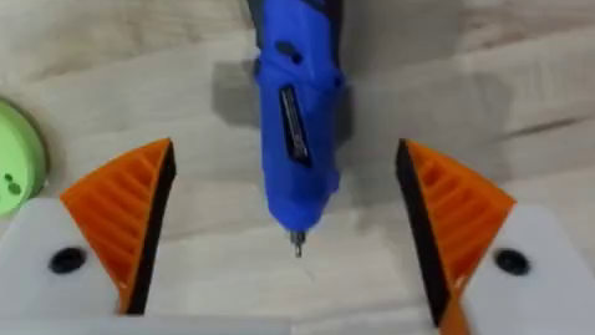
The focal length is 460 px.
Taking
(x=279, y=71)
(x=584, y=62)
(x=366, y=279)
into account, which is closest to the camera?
(x=279, y=71)

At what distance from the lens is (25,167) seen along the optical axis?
319mm

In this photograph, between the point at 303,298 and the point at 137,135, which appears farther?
the point at 303,298

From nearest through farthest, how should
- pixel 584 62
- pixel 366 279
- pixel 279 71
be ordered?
pixel 279 71
pixel 584 62
pixel 366 279

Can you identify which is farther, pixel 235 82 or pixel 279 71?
pixel 235 82

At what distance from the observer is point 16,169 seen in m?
0.321

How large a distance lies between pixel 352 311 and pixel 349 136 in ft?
0.465

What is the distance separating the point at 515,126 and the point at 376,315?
0.577 feet

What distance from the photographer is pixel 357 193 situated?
336mm

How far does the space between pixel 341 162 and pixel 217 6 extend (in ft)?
0.455

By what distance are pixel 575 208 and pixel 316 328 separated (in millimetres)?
212

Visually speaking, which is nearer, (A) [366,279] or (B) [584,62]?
(B) [584,62]

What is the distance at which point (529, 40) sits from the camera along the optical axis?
0.300 m

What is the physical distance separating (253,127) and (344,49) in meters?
0.084

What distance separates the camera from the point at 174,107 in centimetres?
32.4

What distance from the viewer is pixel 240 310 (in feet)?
1.212

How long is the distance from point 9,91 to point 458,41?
32.1cm

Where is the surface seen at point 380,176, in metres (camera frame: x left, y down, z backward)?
(-0.060, 0.006, -0.331)

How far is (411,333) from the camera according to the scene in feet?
1.206

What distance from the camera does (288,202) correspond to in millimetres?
294

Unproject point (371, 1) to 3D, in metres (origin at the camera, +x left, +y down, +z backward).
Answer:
(-0.049, -0.109, -0.297)

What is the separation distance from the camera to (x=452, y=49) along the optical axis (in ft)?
0.995

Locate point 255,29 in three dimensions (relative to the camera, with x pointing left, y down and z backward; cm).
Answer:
(2.6, -8.6, -27.9)
